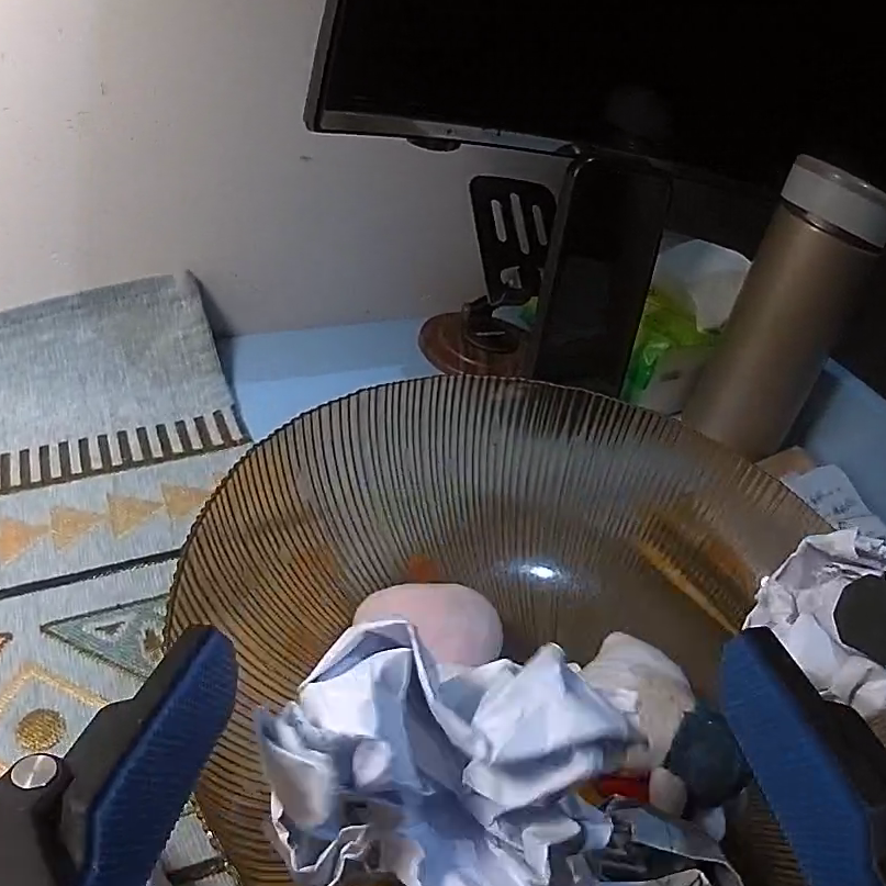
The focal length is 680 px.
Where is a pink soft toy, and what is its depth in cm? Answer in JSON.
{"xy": [437, 617], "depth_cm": 23.5}
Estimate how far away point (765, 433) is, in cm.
40.7
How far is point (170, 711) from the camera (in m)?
0.081
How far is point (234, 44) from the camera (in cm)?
29.2
